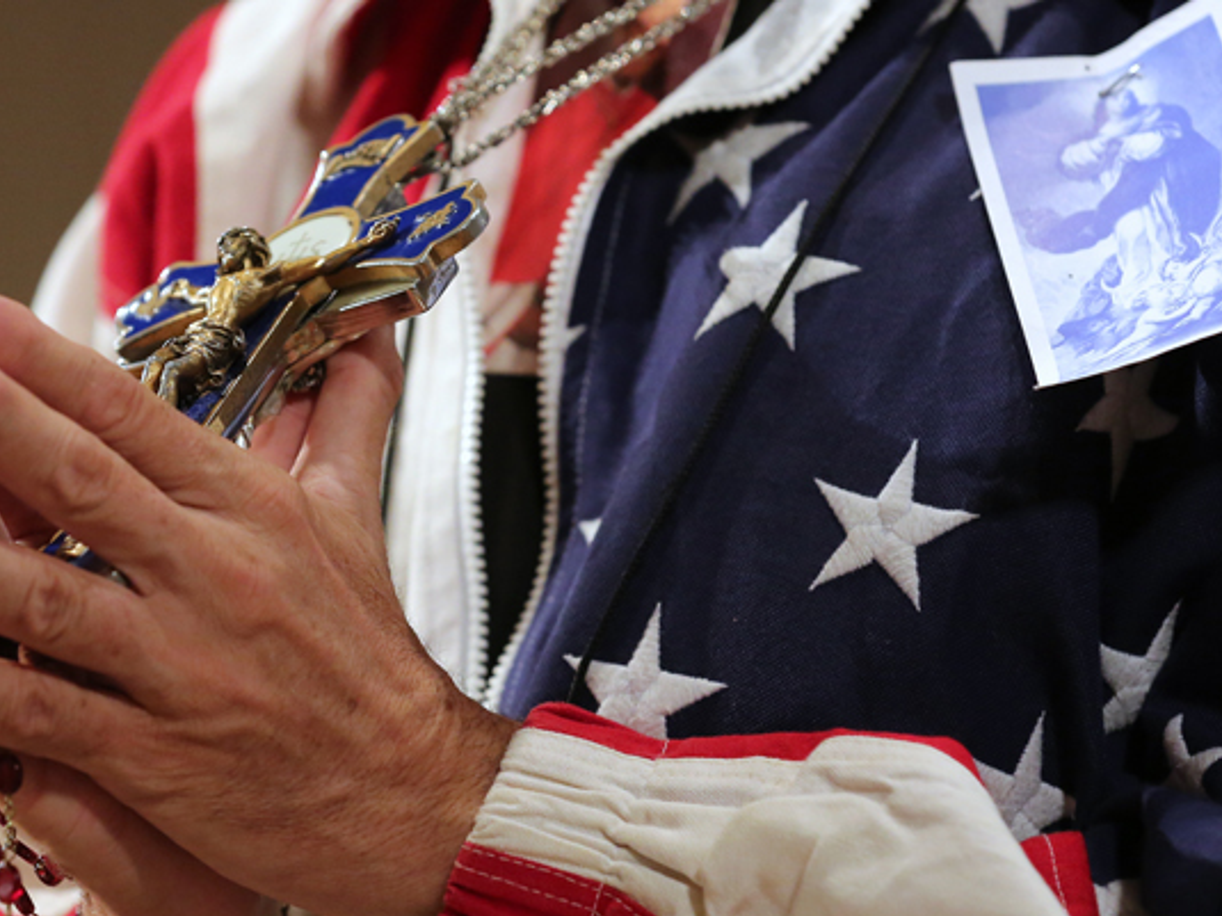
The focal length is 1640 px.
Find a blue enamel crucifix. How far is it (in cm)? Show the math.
Pixel: (298, 288)
Endpoints: (46, 549), (444, 138)
Size in pixels = sqrt((444 - 46)^2 + (549 - 138)^2) = 572 px
Real size: about 12.5 cm
Distance = focal length * real size / size in pixels = 1640 * 12.5 / 572 = 35.8 cm
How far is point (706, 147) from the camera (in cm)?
45.2
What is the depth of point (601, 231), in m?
0.449
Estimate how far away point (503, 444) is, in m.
0.454
